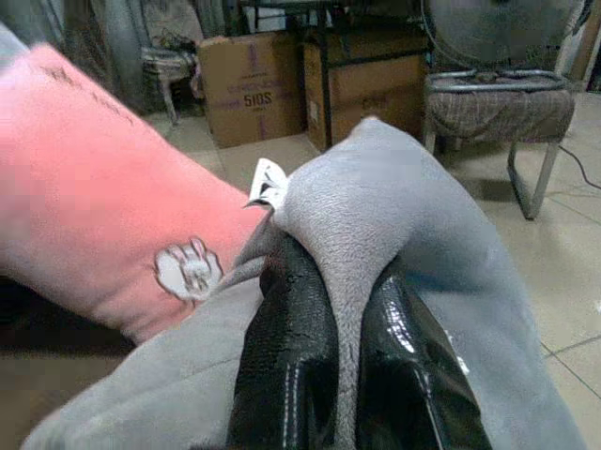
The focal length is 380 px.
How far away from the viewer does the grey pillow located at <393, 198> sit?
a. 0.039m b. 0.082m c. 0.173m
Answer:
b
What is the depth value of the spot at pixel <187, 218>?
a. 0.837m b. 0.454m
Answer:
b
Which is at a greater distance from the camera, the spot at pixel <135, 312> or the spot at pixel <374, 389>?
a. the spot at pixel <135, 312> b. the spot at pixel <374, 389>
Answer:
a
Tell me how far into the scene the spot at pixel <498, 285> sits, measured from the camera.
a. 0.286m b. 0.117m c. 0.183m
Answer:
b
